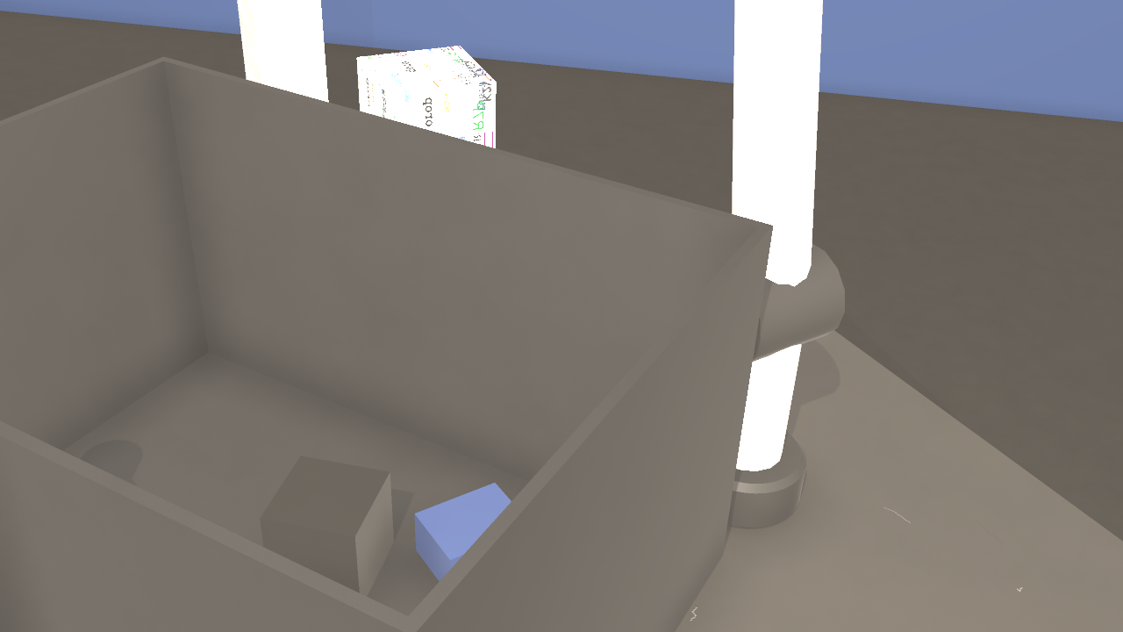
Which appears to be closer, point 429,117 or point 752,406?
point 752,406

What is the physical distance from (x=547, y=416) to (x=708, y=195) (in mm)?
2303

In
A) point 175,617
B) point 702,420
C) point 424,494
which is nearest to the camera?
point 175,617

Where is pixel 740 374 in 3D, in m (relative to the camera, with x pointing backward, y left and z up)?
(-0.591, -0.091, -0.030)

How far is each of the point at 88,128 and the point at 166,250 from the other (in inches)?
4.31

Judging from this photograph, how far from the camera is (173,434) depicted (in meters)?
0.752

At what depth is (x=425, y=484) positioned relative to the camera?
720mm

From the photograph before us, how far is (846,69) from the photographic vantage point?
3501 millimetres

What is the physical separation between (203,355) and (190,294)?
0.052m

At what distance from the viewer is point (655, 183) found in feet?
9.780

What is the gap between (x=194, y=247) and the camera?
0.783 metres

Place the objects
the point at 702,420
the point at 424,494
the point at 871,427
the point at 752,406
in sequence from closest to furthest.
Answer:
the point at 702,420 < the point at 752,406 < the point at 424,494 < the point at 871,427

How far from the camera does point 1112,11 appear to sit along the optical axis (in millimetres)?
3282

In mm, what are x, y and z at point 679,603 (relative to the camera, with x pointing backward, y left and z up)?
(-622, -63, -154)

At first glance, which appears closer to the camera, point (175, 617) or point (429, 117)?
point (175, 617)

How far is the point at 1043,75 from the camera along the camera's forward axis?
341.0cm

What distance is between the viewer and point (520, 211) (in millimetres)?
629

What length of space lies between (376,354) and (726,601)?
26.6 centimetres

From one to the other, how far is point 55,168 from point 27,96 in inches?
116.29

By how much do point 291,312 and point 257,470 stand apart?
10.7cm

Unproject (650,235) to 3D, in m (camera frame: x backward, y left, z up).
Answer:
(-0.594, -0.046, 0.041)

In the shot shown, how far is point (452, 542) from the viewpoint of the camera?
2.097ft

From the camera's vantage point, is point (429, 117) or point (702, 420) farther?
point (429, 117)
